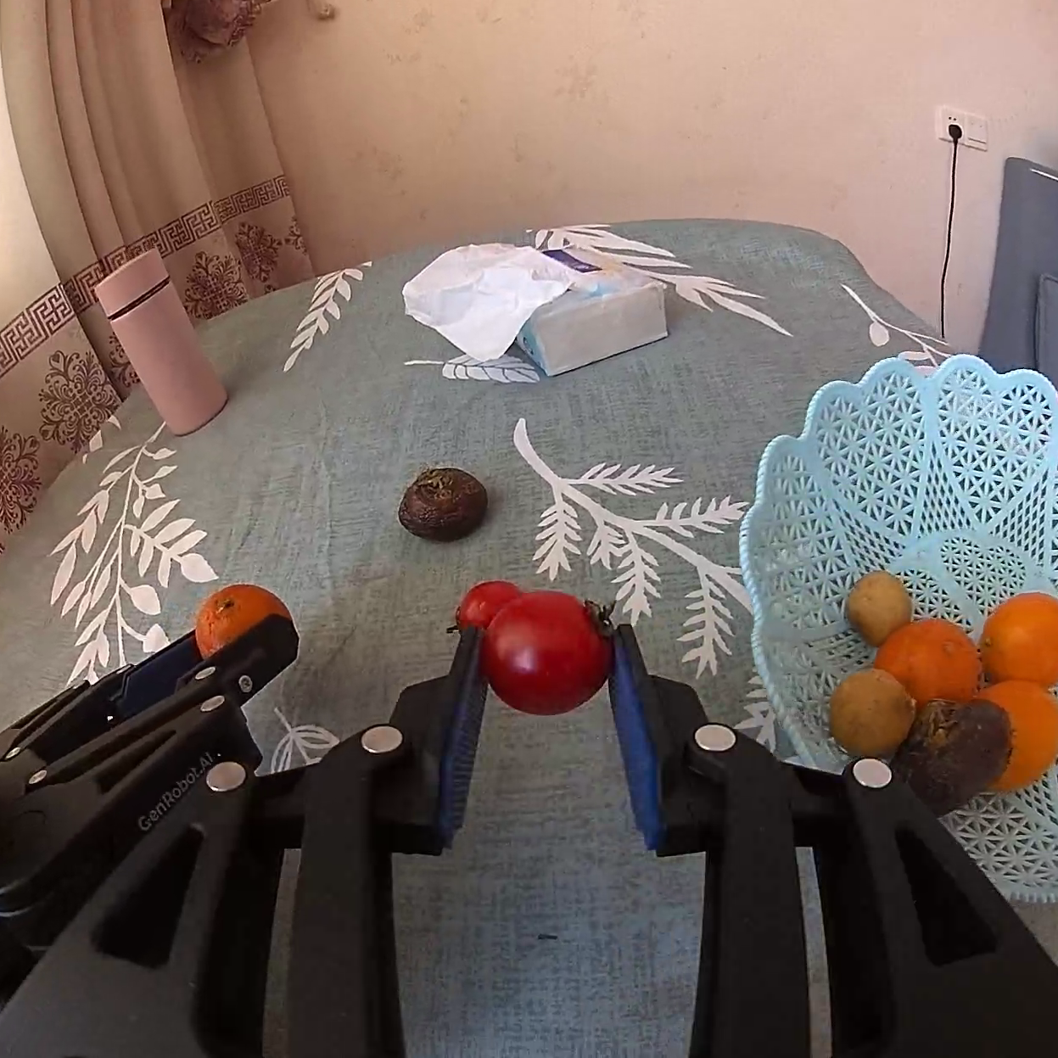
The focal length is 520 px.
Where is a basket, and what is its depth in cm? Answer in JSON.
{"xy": [973, 482], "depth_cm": 17.9}
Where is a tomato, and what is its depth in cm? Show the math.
Position in the image: (546, 663)
Endpoints: (547, 591), (547, 715)
Apparent size = 715 - 591 = 124 px
True size: about 2.9 cm
Distance from the camera = focal length * true size / apparent size = 520 * 2.9 / 124 = 12.2 cm
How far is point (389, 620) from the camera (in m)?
0.213
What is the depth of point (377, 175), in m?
0.872
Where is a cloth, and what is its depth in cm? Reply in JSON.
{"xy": [378, 429], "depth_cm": 30.7}
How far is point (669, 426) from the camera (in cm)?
26.9
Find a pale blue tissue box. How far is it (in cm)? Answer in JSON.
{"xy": [599, 323], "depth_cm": 30.7}
